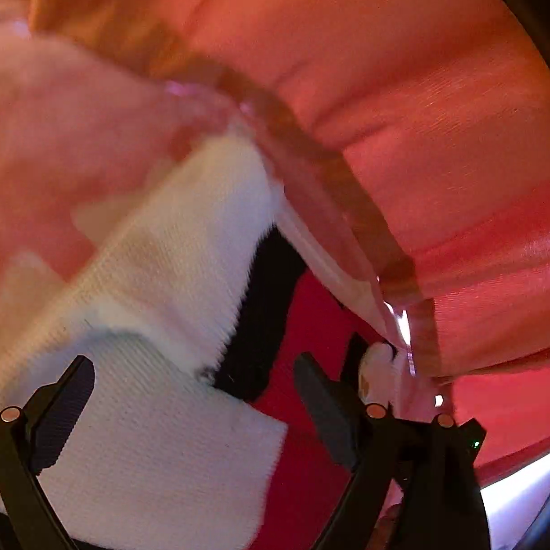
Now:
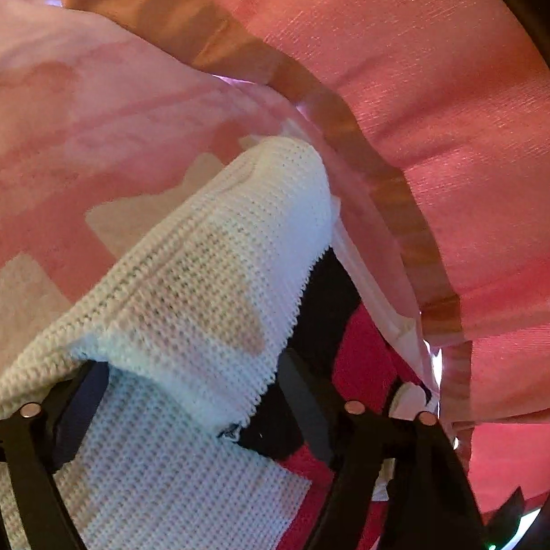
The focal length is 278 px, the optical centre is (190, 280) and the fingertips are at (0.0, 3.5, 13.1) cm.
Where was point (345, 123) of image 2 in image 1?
[285, 115]
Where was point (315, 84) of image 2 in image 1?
[255, 85]
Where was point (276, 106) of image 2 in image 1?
[222, 107]
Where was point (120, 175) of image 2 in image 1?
[97, 181]
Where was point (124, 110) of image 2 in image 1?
[94, 125]
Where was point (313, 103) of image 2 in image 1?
[255, 101]
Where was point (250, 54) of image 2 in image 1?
[197, 64]
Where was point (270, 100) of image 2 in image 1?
[216, 102]
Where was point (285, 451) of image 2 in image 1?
[255, 393]
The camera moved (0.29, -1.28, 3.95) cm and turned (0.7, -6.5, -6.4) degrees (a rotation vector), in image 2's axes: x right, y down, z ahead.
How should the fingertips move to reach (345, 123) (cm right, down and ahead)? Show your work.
Match in image 1: (285, 115)
Lens distortion: too large to triangulate
Depth ~ 21.3 cm
Right of the camera ~ 15.4 cm
Down from the camera ~ -15.6 cm
Offset = (right, down, depth) - fingertips = (15.4, -15.6, 21.3) - (0.0, 3.5, 13.1) = (15.4, -19.1, 8.2) cm
Between the fingers? no
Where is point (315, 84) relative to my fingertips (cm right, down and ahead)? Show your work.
Match in image 1: (255, 85)
Lens distortion: too large to triangulate
Depth ~ 19.2 cm
Right of the camera ~ 11.6 cm
Down from the camera ~ -18.2 cm
Offset = (right, down, depth) - fingertips = (11.6, -18.2, 19.2) - (0.0, 3.5, 13.1) = (11.6, -21.7, 6.1) cm
Between the fingers? no
